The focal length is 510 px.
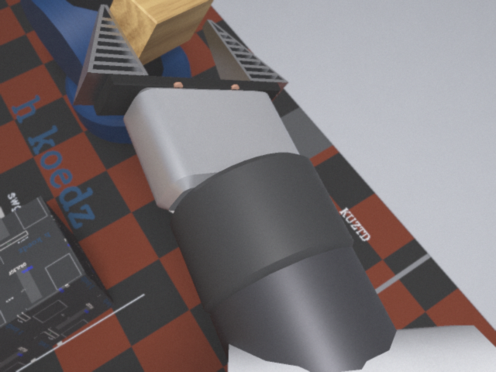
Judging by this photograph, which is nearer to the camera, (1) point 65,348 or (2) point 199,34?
(1) point 65,348

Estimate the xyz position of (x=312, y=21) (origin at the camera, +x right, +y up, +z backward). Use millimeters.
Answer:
(176, 448, -1383)

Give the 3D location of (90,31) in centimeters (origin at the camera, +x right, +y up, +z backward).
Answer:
(-11.2, 11.0, -36.0)

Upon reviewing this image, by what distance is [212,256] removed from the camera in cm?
19.7

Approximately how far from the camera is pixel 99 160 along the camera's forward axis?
1.512ft

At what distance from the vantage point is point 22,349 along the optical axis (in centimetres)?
35.5

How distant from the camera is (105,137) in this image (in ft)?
1.51

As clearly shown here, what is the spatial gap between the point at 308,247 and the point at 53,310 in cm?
22.3

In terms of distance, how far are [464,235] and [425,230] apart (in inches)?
3.22

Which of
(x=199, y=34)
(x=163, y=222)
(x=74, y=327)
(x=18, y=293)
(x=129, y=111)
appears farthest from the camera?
(x=199, y=34)

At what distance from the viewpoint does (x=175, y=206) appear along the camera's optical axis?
21.8 cm

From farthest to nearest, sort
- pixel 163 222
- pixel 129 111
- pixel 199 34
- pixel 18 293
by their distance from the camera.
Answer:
pixel 199 34
pixel 163 222
pixel 18 293
pixel 129 111

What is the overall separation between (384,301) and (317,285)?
228 millimetres

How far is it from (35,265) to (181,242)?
16.6cm

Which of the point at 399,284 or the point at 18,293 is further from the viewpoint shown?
the point at 399,284

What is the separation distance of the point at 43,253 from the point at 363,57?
1135mm

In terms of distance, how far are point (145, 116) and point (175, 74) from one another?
0.26 metres

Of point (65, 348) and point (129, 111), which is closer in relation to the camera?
point (129, 111)

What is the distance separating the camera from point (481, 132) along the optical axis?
119.6 centimetres

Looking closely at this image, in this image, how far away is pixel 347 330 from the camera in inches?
7.10

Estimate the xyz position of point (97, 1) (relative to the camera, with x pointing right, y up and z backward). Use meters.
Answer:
(-0.105, 0.128, -0.354)

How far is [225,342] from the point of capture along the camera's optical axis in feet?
0.66

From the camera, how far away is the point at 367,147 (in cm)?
118.5
